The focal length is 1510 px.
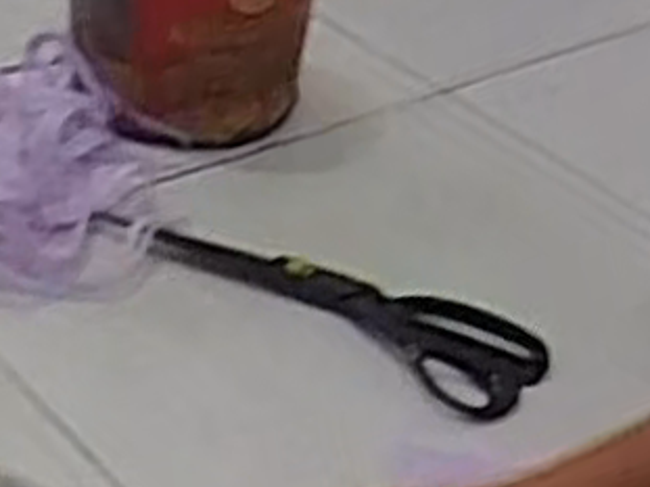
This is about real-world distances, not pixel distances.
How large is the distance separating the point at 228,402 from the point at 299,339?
0.167ft

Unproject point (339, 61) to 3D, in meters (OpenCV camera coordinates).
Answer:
(0.009, -0.119, 0.994)

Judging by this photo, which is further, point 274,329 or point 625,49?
point 625,49

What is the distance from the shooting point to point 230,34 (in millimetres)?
870

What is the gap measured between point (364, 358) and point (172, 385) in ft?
0.318

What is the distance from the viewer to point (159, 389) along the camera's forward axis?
2.435ft

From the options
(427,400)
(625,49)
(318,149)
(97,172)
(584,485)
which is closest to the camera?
(584,485)

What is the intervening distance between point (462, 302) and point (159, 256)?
0.532 ft

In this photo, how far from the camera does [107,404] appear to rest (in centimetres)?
73.0

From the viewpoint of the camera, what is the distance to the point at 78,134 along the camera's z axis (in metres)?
0.869

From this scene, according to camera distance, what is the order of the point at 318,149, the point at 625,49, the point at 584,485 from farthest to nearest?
the point at 625,49
the point at 318,149
the point at 584,485

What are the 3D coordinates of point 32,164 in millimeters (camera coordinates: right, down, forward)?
(-164, -45, 840)

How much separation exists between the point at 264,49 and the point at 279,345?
21.5 cm

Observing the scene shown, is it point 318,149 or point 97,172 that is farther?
point 318,149

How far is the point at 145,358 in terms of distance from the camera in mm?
750

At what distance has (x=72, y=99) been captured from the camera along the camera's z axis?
2.914 ft

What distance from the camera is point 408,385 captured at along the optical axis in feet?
2.465

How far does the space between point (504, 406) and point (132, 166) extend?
262 millimetres

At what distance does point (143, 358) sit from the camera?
0.750 m

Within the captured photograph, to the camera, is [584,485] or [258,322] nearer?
[584,485]

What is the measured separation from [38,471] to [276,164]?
288mm

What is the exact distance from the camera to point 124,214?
82.3 centimetres

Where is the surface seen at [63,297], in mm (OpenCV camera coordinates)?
(-134, 28, 769)
